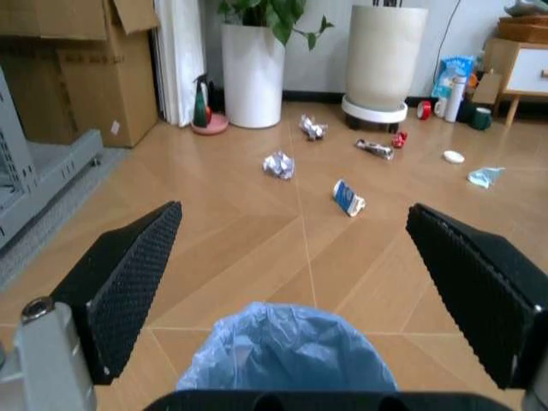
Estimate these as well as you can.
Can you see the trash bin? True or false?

true

